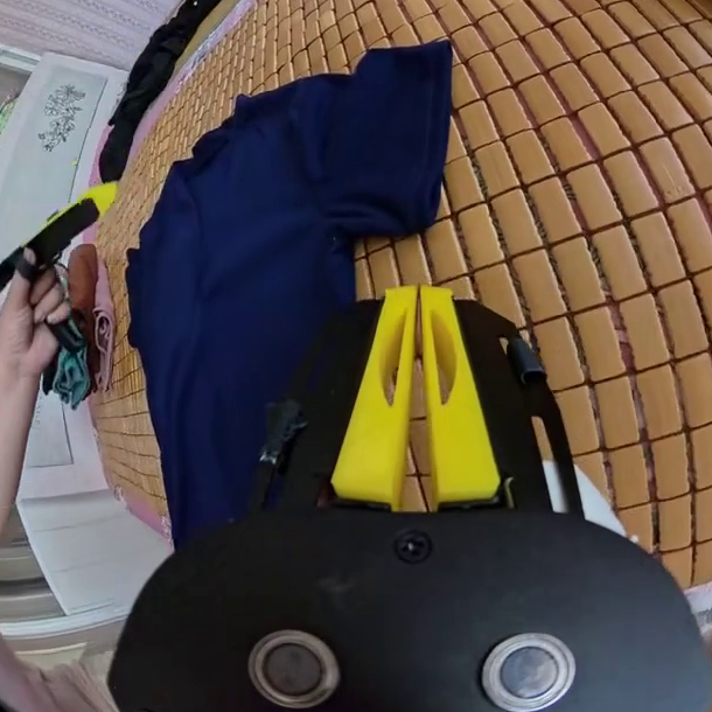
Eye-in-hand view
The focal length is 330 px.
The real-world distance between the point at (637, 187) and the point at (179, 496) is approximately 28.0 inches.
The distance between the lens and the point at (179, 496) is 20.5 inches.
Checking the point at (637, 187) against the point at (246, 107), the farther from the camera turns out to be the point at (246, 107).
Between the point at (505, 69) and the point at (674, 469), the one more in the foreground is the point at (674, 469).
